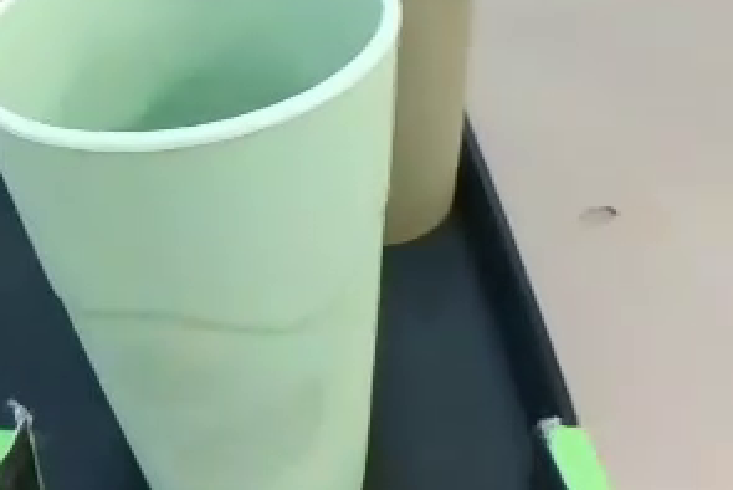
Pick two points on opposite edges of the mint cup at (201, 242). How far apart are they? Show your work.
Real span ≈ 7.3 cm
Edges: (25, 231), (378, 253)
Span in pixels = √((378 - 25)² + (253 - 231)²) = 354 px
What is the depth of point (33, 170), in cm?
15.2
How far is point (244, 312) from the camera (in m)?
0.171
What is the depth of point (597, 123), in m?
0.402
